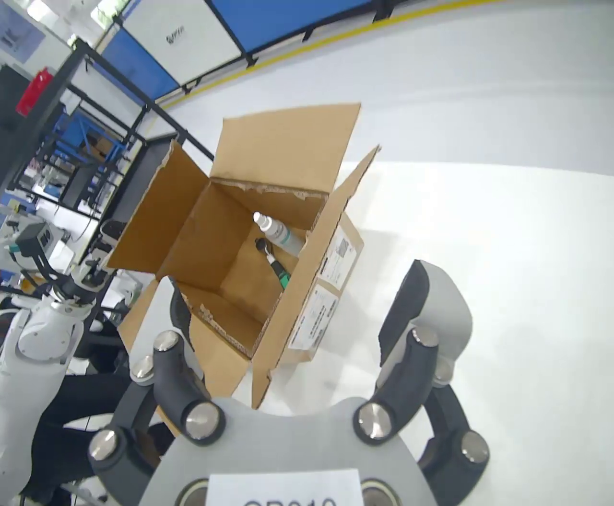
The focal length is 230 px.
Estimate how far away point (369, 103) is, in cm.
146.9
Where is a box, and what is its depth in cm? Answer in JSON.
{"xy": [193, 229], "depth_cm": 47.2}
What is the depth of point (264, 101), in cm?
213.9
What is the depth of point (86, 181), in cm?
128.9
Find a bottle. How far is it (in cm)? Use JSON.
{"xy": [274, 229], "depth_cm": 40.2}
